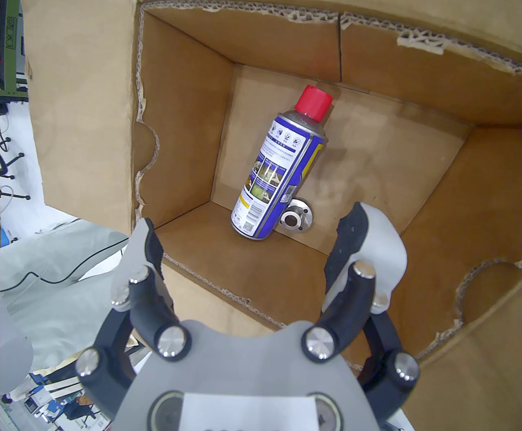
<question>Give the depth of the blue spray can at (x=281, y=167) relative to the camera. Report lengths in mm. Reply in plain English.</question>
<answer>From the lens, the blue spray can at (x=281, y=167) is about 217 mm away.</answer>
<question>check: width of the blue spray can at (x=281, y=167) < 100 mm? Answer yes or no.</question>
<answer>Yes</answer>
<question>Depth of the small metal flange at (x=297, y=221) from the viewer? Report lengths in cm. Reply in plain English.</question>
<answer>Relative to the camera, the small metal flange at (x=297, y=221) sits at a depth of 28.2 cm.</answer>
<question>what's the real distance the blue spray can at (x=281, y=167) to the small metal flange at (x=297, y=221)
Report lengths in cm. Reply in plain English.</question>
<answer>A straight line from the blue spray can at (x=281, y=167) to the small metal flange at (x=297, y=221) would be 9.7 cm long.</answer>
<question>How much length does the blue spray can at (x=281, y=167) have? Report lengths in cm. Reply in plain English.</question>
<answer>At its longest, the blue spray can at (x=281, y=167) measures roughly 19.6 cm.</answer>
